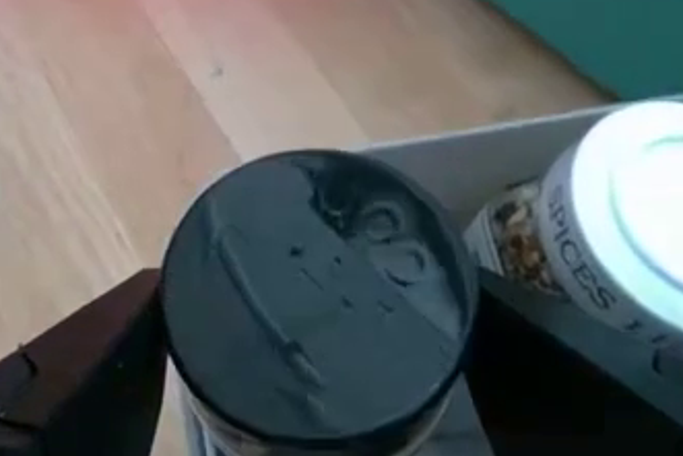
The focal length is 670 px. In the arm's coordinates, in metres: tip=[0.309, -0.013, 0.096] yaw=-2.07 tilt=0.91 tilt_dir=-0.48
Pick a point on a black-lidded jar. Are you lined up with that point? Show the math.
Black-lidded jar: at (318, 318)
Where the gripper would land if lowered straight down: (310, 290)
Gap right in the picture ~ 0.000 m
Gap up in the picture ~ -0.012 m
Picture right, in the arm's axes = (cos(yaw), sin(yaw)) = (cos(-2.07), sin(-2.07)) = (-0.479, -0.878)
Picture up, in the arm's axes = (-sin(yaw), cos(yaw)) = (0.878, -0.479)
Move = gap right * picture right + gap up * picture up = 0.000 * (-0.479, -0.878) + (-0.012) * (0.878, -0.479) = (-0.011, 0.006) m
Target = tip + move = (0.309, -0.013) + (-0.011, 0.006) = (0.298, -0.007) m
Length of the move = sqrt((-0.011)**2 + 0.006**2) = 0.013 m
Lined up (within 0.02 m)? 0.013 < 0.02, so yes
